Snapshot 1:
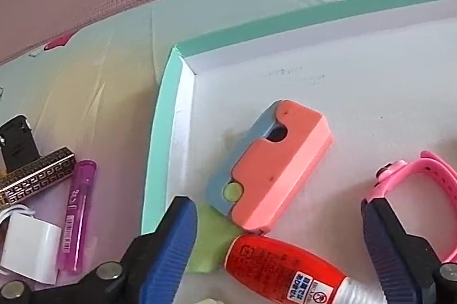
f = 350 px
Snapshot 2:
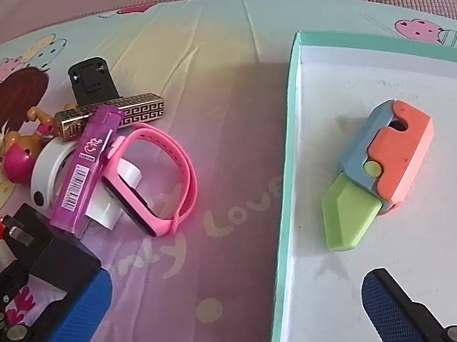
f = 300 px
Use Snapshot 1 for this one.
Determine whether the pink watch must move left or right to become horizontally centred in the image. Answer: left
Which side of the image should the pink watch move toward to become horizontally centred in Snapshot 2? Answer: right
